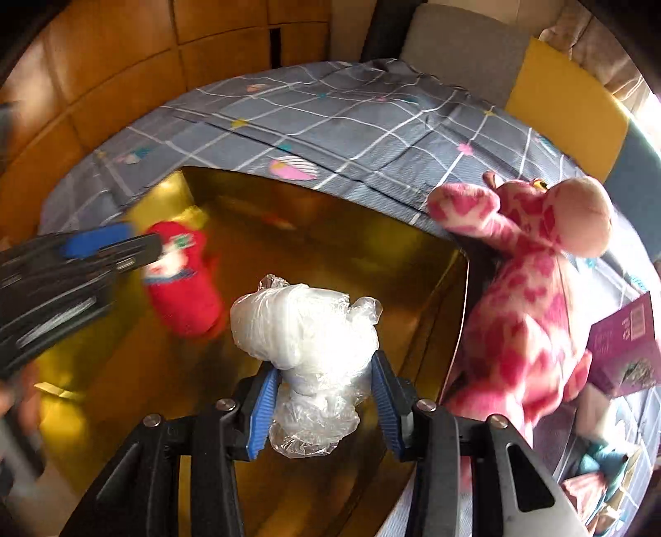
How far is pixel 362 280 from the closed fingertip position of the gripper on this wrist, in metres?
0.083

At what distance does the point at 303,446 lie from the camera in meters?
0.104

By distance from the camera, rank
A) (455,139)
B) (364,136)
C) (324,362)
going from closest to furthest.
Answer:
1. (324,362)
2. (364,136)
3. (455,139)

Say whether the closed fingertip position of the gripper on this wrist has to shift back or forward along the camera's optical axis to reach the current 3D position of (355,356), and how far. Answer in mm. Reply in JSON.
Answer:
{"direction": "back", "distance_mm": 23}

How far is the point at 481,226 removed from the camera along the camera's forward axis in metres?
0.131

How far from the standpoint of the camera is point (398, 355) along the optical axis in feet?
0.549

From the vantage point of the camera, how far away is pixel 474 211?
0.404ft

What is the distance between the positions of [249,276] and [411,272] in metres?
0.127

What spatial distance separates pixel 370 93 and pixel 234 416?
58.0 cm

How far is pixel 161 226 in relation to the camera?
0.544ft

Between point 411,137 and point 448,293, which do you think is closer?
point 448,293

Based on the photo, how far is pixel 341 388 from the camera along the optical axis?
0.105 meters

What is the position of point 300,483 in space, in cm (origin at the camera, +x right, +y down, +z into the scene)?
(-1.5, 12.4, 12.7)

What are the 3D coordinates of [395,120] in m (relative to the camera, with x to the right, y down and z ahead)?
(0.112, -0.267, 0.327)

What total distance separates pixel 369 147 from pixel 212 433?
0.334 meters

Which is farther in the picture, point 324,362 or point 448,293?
point 448,293

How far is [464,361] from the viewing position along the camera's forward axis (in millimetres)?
131

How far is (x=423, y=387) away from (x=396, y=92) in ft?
1.840

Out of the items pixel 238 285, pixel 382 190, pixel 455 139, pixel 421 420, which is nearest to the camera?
pixel 421 420

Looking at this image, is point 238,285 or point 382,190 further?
point 382,190

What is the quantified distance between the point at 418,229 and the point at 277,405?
0.134 metres

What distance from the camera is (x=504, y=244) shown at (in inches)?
6.17

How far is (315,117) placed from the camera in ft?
1.122

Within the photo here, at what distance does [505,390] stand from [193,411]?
0.630ft

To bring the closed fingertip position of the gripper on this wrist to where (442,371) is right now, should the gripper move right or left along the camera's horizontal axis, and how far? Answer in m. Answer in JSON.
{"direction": "right", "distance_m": 0.058}

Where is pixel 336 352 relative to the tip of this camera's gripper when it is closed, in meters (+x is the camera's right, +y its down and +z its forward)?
(0.004, -0.010, -0.028)

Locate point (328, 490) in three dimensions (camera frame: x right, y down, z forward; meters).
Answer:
(0.002, 0.128, 0.124)
